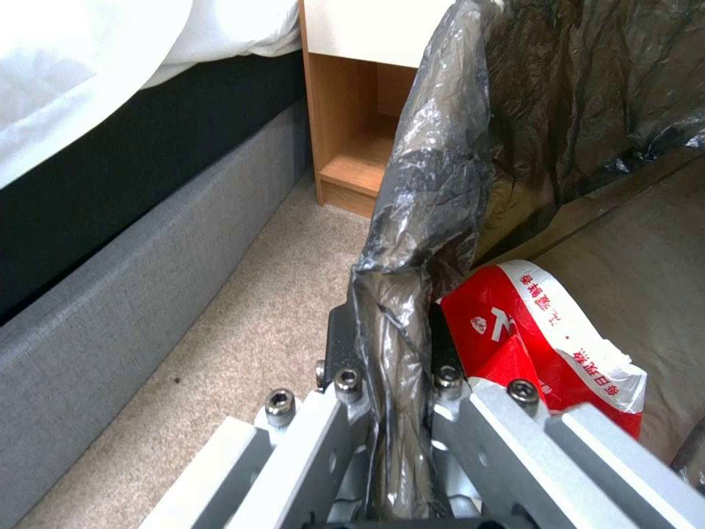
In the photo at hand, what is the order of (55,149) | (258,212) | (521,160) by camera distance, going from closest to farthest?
(521,160) → (55,149) → (258,212)

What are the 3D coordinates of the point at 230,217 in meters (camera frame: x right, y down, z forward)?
(-0.193, -0.059, 0.575)

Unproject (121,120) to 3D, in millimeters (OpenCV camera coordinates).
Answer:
(-242, -116, 376)

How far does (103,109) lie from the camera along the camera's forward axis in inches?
12.84

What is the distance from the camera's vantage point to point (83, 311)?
1.209 ft

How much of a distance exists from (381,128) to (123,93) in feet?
1.964

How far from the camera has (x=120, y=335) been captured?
1.383 feet

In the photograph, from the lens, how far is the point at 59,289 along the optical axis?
359 millimetres

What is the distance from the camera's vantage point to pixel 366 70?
2.651ft

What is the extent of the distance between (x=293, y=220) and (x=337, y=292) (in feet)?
0.540

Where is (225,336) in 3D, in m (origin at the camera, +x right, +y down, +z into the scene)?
(-0.194, 0.081, 0.555)

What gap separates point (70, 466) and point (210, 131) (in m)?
0.352

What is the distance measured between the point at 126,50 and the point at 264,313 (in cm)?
34.7

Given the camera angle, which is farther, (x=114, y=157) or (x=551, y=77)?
(x=114, y=157)

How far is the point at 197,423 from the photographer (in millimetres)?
469

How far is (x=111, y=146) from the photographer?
14.66 inches

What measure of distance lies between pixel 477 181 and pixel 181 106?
0.434 m

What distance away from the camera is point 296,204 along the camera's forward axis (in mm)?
754

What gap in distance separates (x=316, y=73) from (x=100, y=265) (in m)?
0.424

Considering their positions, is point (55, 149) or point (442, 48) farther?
point (55, 149)

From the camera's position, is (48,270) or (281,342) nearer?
(48,270)

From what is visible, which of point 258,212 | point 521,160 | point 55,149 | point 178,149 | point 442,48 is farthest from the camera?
point 258,212

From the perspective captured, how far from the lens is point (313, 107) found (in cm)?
66.5
